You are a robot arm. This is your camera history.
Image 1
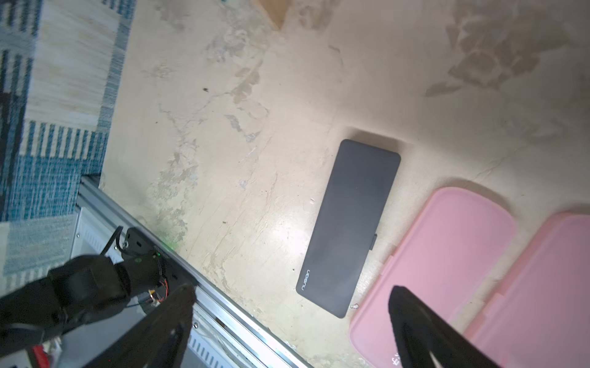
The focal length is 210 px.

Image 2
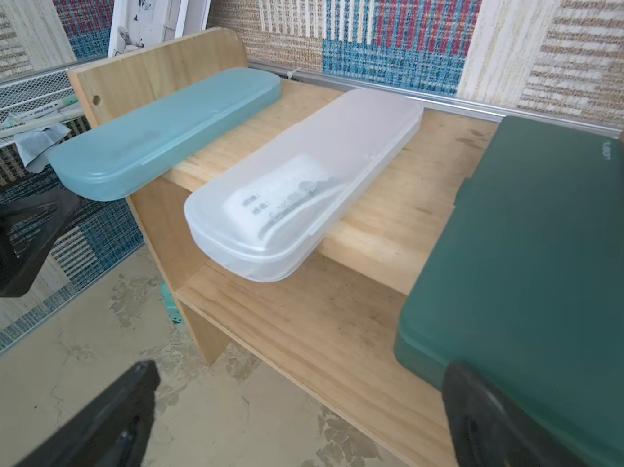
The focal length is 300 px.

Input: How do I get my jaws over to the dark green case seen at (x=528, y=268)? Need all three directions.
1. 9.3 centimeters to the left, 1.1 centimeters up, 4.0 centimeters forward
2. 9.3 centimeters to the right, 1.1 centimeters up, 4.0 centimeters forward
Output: 2. 9.3 centimeters to the right, 1.1 centimeters up, 4.0 centimeters forward
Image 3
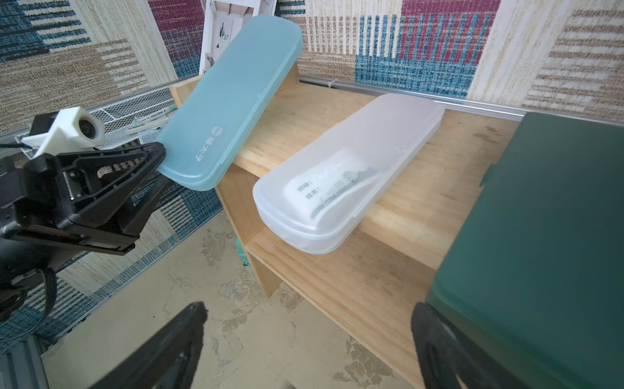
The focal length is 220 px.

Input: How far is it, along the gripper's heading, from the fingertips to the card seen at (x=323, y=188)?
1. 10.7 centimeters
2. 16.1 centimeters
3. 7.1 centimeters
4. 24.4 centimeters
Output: 3. 7.1 centimeters
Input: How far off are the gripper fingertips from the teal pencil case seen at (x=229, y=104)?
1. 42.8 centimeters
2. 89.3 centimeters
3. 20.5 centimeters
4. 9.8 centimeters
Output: 3. 20.5 centimeters
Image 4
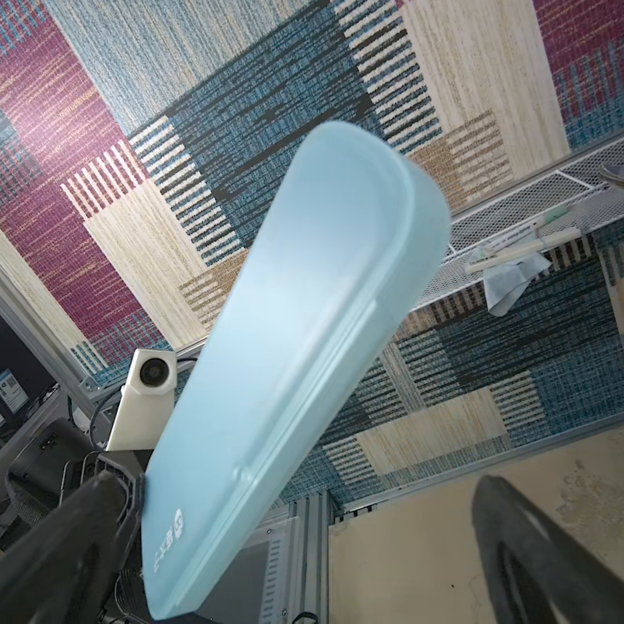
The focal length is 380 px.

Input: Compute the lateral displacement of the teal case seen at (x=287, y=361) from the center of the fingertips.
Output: 0.4 centimeters to the left
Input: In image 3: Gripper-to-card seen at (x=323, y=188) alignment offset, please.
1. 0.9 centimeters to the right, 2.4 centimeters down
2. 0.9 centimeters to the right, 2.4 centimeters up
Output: 2. 0.9 centimeters to the right, 2.4 centimeters up
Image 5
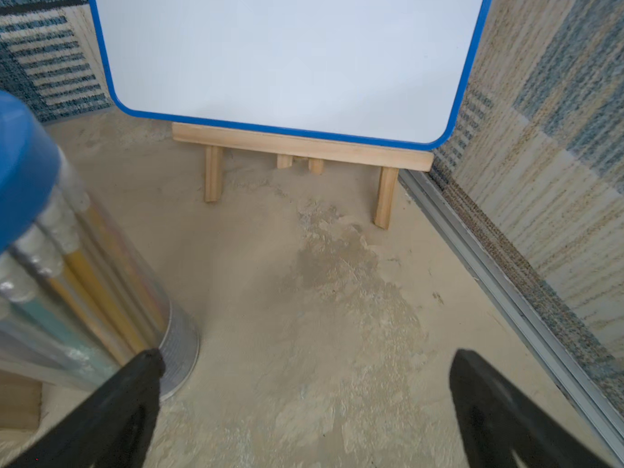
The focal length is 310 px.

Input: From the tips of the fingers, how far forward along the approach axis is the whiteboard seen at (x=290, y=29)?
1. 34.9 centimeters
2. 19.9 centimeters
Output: 2. 19.9 centimeters
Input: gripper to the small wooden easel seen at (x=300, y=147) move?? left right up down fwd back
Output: 0.7 centimeters to the left, 0.5 centimeters up, 19.0 centimeters forward
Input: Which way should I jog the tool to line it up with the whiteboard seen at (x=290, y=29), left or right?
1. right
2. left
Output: 2. left
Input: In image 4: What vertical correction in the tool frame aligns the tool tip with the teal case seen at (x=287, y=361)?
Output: 0.7 centimeters up
